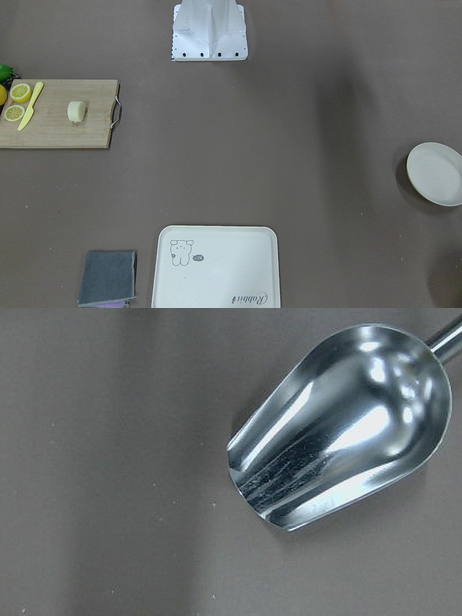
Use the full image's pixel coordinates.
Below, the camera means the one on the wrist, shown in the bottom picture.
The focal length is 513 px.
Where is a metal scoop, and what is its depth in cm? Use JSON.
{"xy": [345, 423], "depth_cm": 32.8}
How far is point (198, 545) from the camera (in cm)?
35.7
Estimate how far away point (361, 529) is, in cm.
35.2
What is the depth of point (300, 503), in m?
0.34
